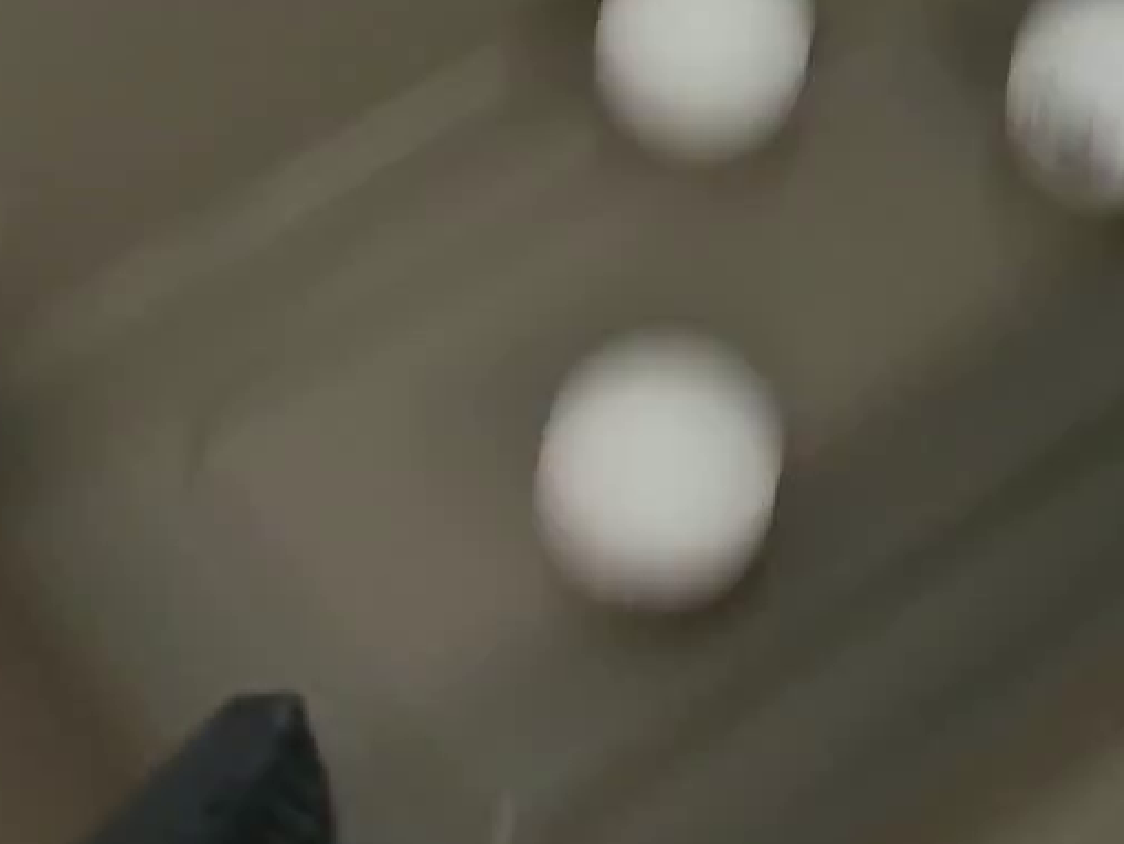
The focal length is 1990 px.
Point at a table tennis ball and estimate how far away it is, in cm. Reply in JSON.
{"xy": [703, 32], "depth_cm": 35.2}
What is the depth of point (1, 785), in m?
0.255
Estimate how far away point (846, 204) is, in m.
0.369
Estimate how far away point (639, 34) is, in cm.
35.7
